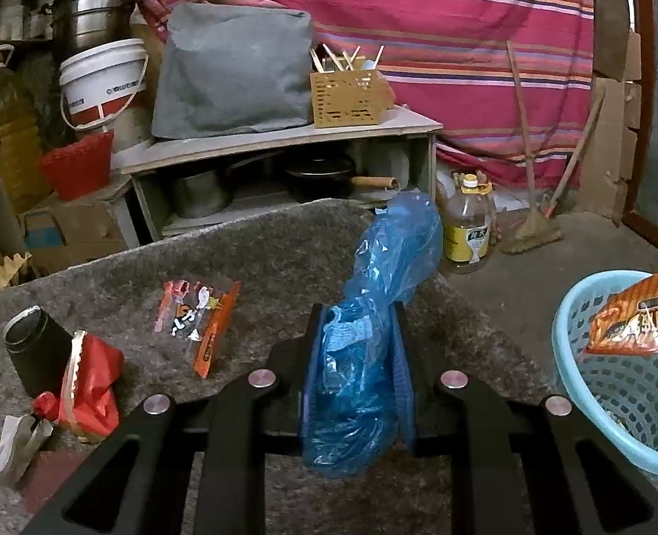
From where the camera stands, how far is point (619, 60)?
3.005ft

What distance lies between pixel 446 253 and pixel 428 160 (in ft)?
1.514

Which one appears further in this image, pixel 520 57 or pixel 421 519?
pixel 520 57

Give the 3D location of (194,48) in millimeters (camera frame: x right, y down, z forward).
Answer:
(-342, -516, 671)

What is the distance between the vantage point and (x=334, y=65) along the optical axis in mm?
723

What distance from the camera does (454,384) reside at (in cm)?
7.4

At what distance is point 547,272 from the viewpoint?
1.075 meters

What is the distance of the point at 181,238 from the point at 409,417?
45.1 centimetres

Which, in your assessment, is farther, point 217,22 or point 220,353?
point 217,22

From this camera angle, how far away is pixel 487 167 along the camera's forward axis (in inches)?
48.37

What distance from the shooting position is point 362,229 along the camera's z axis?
423 mm

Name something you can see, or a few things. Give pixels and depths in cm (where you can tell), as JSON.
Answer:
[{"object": "dark cup", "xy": [35, 349]}, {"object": "basket", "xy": [653, 404]}, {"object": "grey felt-covered table", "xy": [267, 254], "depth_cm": 40.7}, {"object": "clear-and-orange wrapper", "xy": [197, 320]}, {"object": "crumpled blue plastic bag", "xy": [385, 276], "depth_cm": 13.0}, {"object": "red wrapper", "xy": [88, 387], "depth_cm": 20.8}]

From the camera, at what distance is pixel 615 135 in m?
1.116

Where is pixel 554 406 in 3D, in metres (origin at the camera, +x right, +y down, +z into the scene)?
(0.050, 0.033, 0.062)

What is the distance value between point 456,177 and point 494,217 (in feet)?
0.712

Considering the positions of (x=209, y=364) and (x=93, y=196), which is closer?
(x=209, y=364)

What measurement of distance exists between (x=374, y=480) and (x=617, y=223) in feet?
5.810

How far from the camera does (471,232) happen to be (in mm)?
1056
